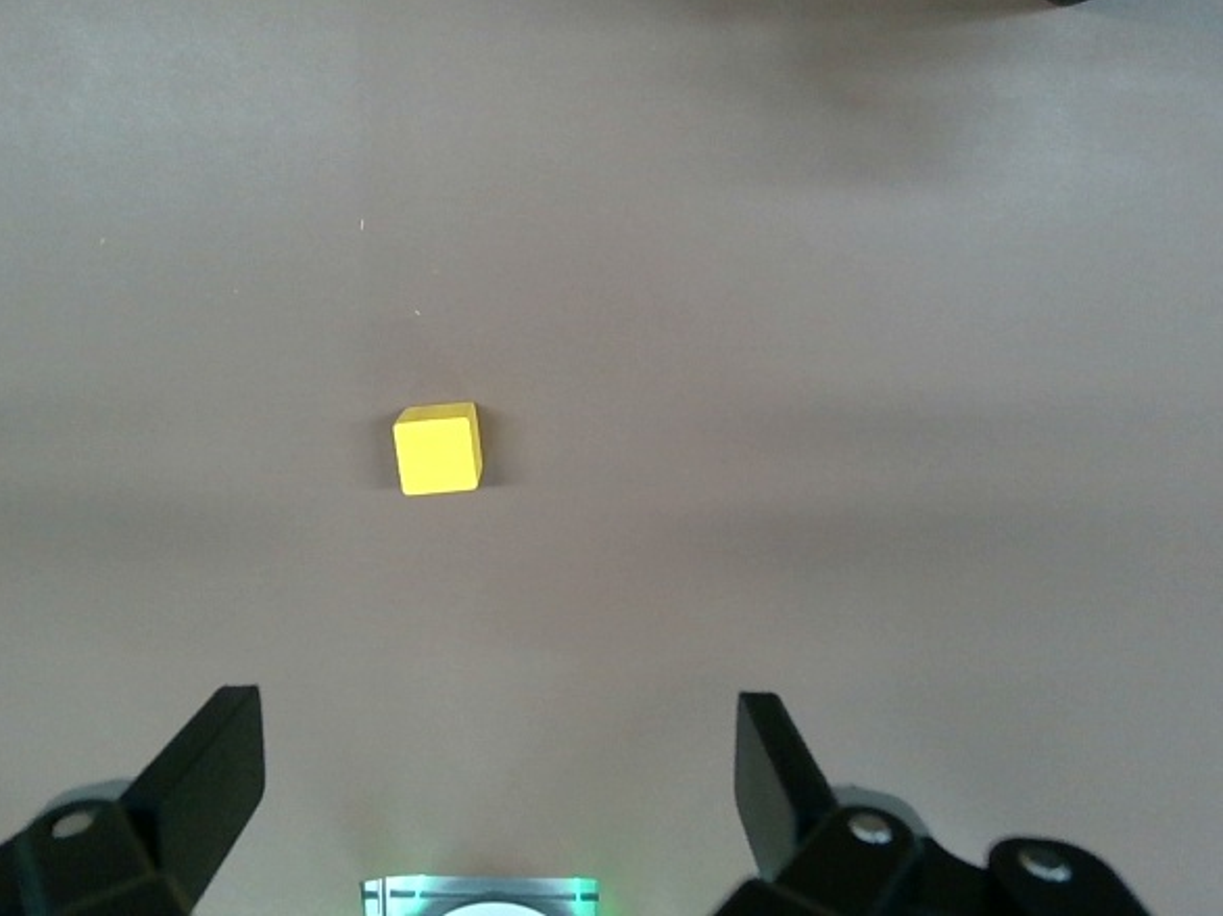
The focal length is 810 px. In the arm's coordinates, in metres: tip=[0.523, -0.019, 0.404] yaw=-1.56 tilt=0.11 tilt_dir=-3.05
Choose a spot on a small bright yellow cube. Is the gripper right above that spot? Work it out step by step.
Small bright yellow cube: pixel (437, 437)
Going straight down, the gripper lands at: (533, 375)
Error right in the picture ~ -0.061 m
Error up in the picture ~ -0.030 m
Picture right, in the arm's axes = (cos(yaw), sin(yaw)) = (cos(-1.56), sin(-1.56)) = (0.011, -1.000)
Picture up, in the arm's axes = (-sin(yaw), cos(yaw)) = (1.000, 0.011)
Move = error right * picture right + error up * picture up = -0.061 * (0.011, -1.000) + (-0.030) * (1.000, 0.011) = (-0.031, 0.061) m
Target = tip + move = (0.523, -0.019) + (-0.031, 0.061) = (0.492, 0.042) m
Length of the move = sqrt((-0.031)**2 + 0.061**2) = 0.068 m
Lined up (within 0.02 m)? 0.068 >= 0.02, so no
